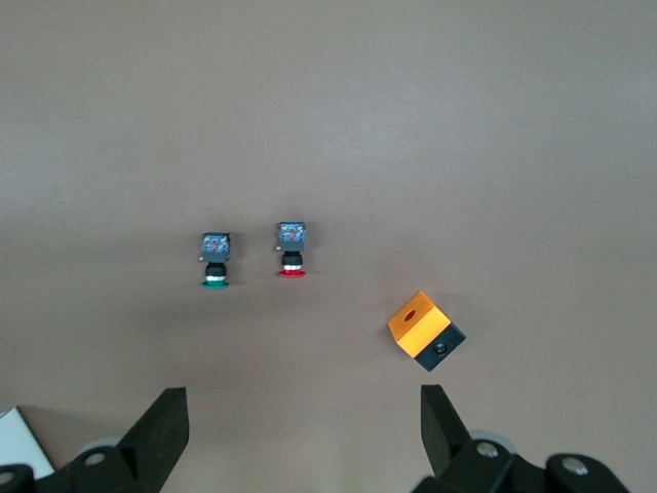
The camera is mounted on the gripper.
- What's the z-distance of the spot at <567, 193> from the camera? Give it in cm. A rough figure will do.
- Its depth is about 58 centimetres.
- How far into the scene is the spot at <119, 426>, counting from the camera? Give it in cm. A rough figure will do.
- Estimated at 63 centimetres.
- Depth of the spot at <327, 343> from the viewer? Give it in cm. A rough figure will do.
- The depth is 61 centimetres.
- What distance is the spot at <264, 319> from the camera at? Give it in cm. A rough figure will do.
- Looks like 60 centimetres.
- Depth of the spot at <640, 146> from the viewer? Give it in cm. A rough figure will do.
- Roughly 57 centimetres.
